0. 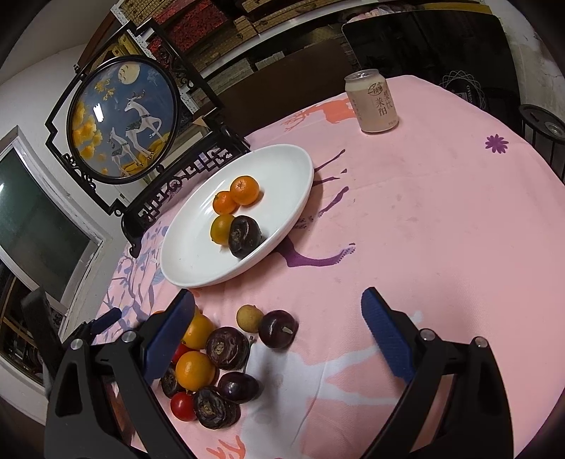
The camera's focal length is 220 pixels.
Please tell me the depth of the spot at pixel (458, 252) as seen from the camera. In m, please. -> 0.124 metres
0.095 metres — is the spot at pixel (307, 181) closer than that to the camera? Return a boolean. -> False
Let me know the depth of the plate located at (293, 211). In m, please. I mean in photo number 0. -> 0.200 metres
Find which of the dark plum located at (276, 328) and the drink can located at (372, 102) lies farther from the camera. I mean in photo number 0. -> The drink can
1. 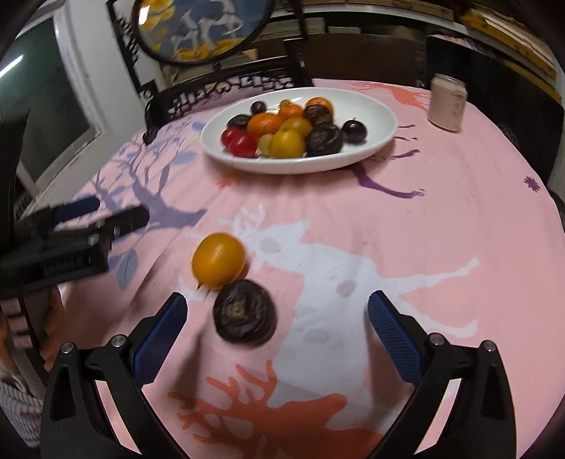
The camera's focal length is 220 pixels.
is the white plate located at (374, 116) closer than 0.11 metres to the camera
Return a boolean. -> False
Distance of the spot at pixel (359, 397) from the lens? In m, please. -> 0.089 metres
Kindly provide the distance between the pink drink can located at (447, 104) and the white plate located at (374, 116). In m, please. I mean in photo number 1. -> 0.139 metres
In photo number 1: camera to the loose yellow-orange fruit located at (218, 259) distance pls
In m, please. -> 0.133 metres
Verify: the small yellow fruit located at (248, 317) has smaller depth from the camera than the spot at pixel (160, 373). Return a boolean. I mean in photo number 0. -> False
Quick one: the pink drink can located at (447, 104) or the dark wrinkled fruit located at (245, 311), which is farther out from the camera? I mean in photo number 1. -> The pink drink can
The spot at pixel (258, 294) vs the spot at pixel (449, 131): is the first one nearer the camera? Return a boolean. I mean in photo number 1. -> True
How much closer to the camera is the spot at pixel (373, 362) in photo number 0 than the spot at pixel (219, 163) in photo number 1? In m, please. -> 0.143 metres
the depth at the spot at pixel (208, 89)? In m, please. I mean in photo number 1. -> 0.399 metres
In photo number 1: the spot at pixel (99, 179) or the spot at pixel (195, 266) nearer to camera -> The spot at pixel (195, 266)
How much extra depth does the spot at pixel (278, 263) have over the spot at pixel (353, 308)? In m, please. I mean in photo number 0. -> 0.067 metres
